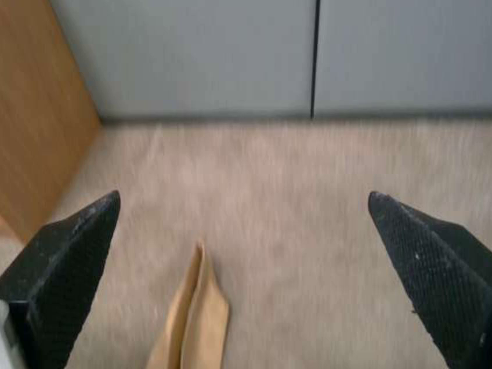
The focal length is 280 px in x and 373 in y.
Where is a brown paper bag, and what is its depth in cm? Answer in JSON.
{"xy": [192, 330], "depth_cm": 39.9}
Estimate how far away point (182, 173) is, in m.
0.617
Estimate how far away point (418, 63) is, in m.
0.487
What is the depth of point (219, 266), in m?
0.463
